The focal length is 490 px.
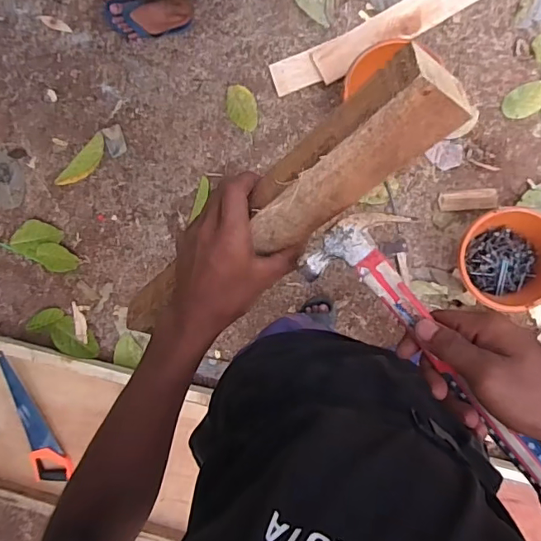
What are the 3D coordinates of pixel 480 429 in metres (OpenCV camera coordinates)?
(0.152, 0.116, 0.362)

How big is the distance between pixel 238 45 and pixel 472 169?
75.0 cm

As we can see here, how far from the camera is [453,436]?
462 mm

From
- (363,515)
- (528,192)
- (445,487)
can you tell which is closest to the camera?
(363,515)

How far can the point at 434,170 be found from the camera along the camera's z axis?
1376mm

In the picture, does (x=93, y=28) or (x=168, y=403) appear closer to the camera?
(x=168, y=403)

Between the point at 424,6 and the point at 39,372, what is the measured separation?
151.3cm

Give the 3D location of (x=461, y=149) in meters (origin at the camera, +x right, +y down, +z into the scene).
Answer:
(0.514, -0.328, 1.367)

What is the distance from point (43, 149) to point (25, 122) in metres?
0.10

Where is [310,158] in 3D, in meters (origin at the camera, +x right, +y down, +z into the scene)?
(0.029, -0.083, 0.368)

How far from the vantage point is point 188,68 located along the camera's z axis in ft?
4.75

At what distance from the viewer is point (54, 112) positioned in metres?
1.47

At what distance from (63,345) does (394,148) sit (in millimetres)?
1342

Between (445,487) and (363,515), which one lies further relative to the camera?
(445,487)

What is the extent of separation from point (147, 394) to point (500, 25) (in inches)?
55.60

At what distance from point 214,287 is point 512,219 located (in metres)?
1.05

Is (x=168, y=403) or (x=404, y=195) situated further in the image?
(x=404, y=195)

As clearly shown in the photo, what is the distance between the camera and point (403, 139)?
344 mm

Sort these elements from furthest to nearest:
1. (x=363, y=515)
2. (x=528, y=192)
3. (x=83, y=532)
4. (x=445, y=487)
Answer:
(x=528, y=192)
(x=83, y=532)
(x=445, y=487)
(x=363, y=515)

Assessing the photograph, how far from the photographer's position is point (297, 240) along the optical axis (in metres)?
0.44

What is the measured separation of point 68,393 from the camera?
142.2cm

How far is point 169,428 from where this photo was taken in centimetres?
44.4

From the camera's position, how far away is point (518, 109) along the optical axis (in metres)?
1.36
